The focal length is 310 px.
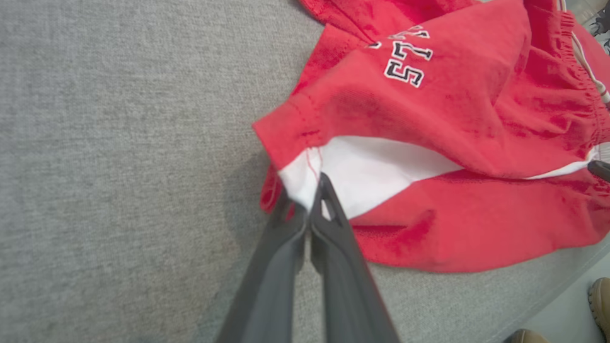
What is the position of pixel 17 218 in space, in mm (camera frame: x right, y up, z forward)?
(-85, -14, 86)

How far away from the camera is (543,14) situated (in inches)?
9.54

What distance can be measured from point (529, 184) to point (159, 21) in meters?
0.249

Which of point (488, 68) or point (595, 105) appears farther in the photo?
point (595, 105)

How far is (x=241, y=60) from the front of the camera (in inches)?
5.49

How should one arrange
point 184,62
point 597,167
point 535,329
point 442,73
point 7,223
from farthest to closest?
point 535,329 > point 597,167 > point 442,73 > point 184,62 > point 7,223

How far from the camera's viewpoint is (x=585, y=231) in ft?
0.770

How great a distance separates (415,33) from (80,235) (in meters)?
0.164

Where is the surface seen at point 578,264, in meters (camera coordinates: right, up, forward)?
(0.229, -0.078, 0.252)

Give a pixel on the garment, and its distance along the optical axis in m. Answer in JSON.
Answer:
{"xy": [450, 106], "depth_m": 0.164}

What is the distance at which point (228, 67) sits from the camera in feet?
0.443

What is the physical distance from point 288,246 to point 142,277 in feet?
0.189

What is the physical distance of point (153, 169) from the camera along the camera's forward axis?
0.108m

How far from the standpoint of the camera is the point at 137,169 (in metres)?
0.105

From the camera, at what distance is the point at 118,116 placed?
0.353ft

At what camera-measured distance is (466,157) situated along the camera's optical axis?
15.9 centimetres

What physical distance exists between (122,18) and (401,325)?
0.600ft

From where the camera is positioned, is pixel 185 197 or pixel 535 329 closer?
pixel 185 197
